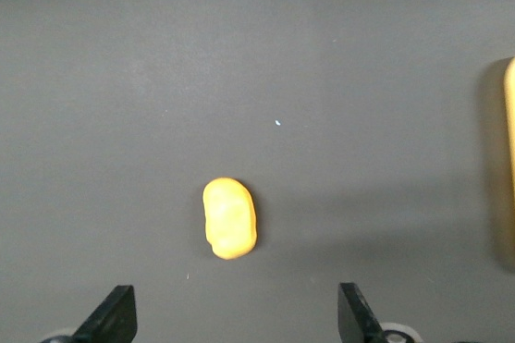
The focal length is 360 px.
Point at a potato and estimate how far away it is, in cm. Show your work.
Pixel: (230, 217)
Edges: (227, 178), (233, 259)
Span in pixels = √((233 − 227)² + (259 − 178)²) = 81 px
Physical span ≈ 9.4 cm
Distance from the camera = focal length × physical span / span in pixels = 360 × 9.4 / 81 = 41.8 cm
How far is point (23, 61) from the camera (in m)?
0.429
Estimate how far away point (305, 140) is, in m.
0.431
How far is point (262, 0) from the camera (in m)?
0.411
